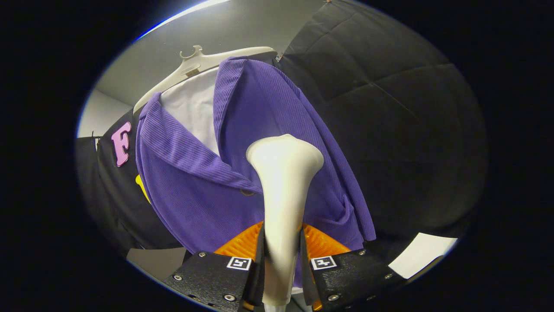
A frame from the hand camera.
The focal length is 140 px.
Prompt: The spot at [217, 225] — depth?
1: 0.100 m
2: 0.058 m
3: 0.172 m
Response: 3

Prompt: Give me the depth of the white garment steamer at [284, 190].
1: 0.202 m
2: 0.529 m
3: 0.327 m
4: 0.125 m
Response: 4

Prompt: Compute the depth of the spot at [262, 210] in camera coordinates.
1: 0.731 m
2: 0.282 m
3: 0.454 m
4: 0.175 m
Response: 4

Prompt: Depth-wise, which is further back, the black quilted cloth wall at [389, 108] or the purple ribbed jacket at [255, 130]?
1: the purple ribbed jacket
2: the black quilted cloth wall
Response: 2

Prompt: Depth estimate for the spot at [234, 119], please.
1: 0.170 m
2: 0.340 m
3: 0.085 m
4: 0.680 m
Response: 1

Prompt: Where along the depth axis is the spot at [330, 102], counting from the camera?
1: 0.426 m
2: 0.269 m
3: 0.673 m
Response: 3

